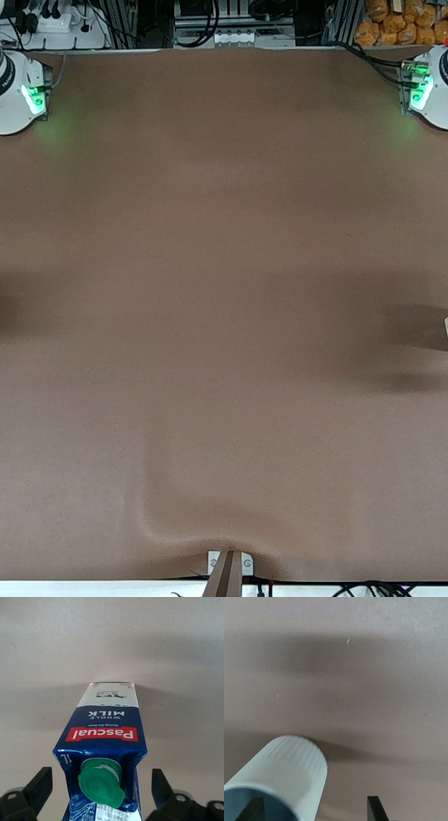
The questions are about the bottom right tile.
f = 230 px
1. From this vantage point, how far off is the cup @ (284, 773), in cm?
approximately 17.6 centimeters
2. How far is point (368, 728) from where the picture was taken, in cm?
approximately 23.5 centimeters
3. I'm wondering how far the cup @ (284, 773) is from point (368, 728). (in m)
approximately 0.097 meters
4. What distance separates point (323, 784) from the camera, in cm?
approximately 22.9 centimeters
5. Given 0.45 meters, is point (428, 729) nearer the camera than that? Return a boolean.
true
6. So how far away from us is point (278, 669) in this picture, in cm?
approximately 23.1 centimeters
